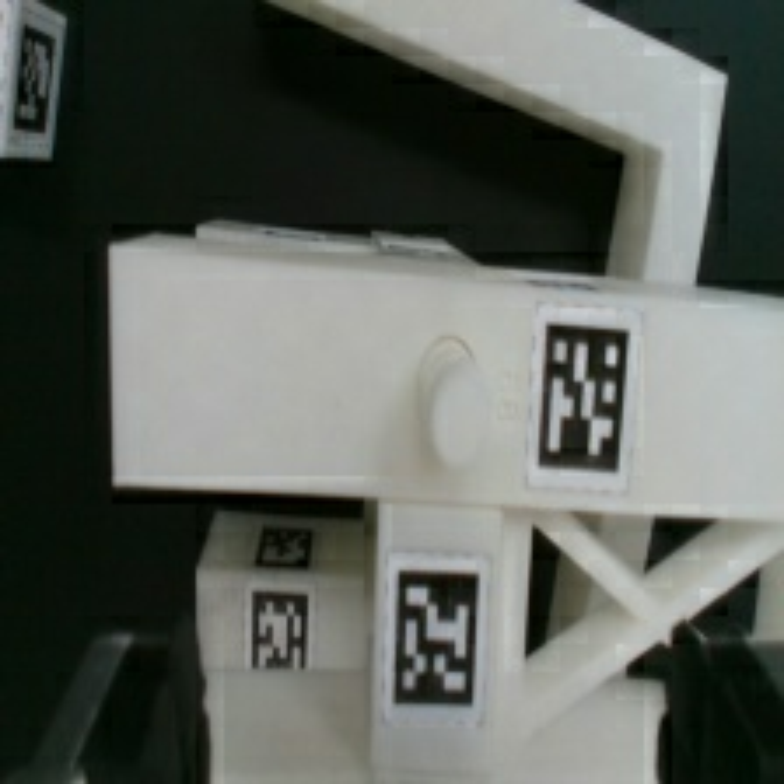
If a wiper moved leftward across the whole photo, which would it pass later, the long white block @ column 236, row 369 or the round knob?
The long white block.
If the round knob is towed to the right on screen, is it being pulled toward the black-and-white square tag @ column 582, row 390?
Yes.
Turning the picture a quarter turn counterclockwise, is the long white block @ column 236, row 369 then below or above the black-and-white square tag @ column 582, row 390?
Below.
